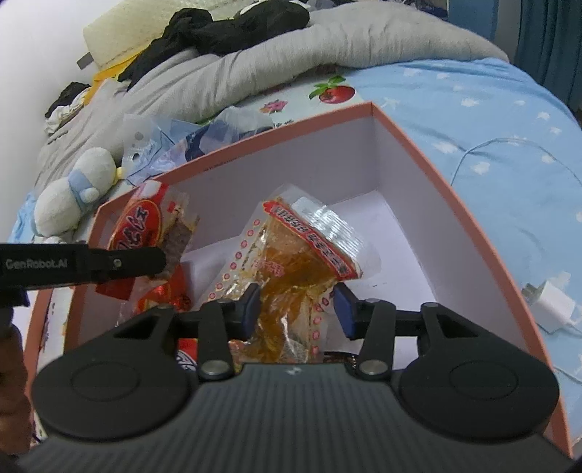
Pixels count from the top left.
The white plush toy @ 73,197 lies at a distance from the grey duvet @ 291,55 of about 515 mm.
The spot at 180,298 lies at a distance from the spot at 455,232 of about 256 mm.
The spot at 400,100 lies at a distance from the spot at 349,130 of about 236 mm.
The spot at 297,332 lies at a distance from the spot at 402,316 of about 66 mm.
